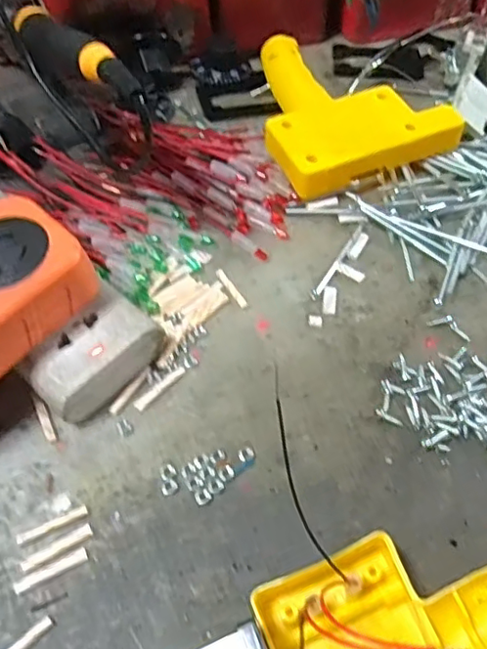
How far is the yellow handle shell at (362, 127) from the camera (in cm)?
43.0
